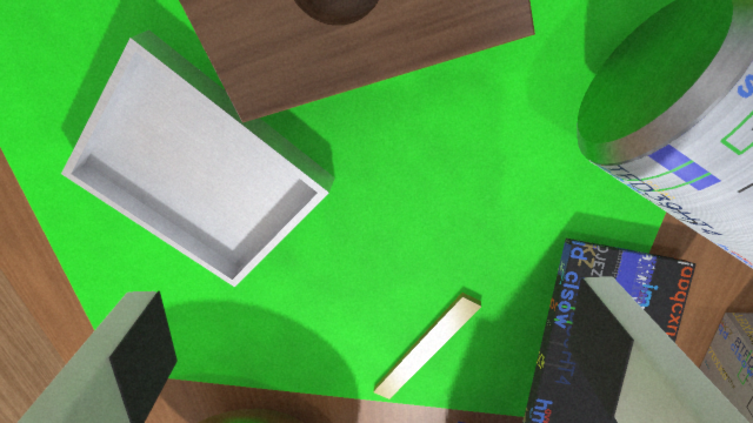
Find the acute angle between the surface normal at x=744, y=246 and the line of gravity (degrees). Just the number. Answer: 48
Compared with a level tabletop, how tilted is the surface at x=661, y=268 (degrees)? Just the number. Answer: 28
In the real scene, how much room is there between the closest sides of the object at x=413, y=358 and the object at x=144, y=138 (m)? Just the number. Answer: 0.079
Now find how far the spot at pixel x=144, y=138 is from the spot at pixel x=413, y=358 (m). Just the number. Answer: 0.161
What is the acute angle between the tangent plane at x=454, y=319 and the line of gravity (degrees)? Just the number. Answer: 90
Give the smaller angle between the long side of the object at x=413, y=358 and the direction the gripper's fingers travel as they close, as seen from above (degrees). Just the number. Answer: 61
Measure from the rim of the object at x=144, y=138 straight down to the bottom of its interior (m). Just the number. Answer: 0.008
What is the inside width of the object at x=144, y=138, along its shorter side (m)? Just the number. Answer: 0.066
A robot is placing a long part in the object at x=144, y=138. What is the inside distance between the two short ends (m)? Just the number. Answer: 0.077
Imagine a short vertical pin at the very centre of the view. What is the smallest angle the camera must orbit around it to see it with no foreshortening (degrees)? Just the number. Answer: 55
